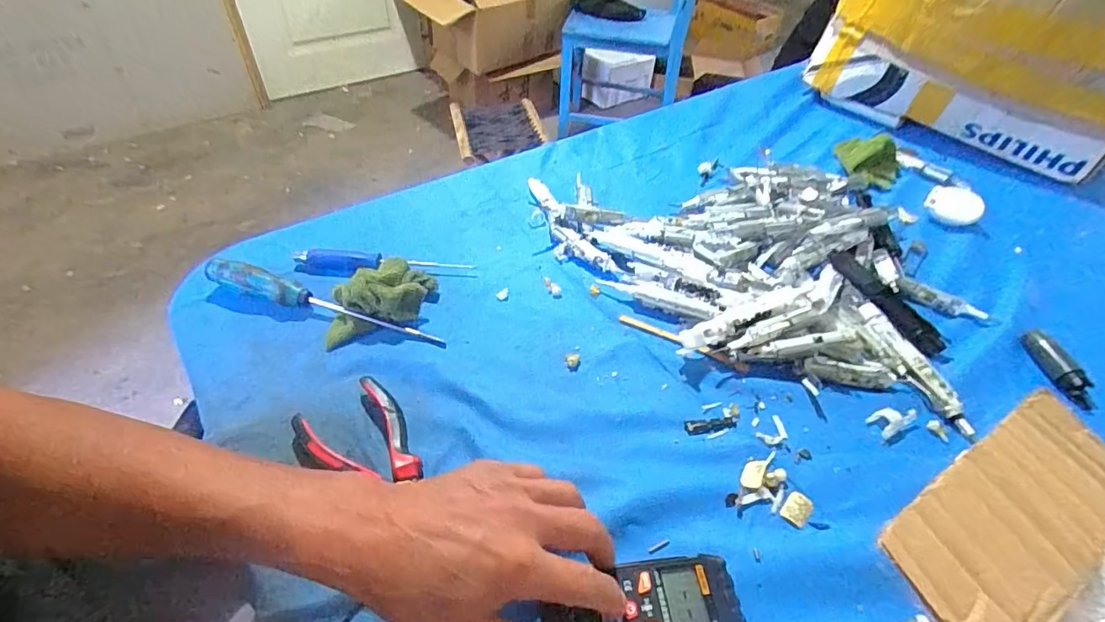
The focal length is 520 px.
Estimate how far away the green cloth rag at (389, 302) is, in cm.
51.9
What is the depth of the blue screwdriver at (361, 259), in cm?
56.2
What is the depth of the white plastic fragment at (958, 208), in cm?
67.1
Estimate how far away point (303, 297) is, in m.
0.49
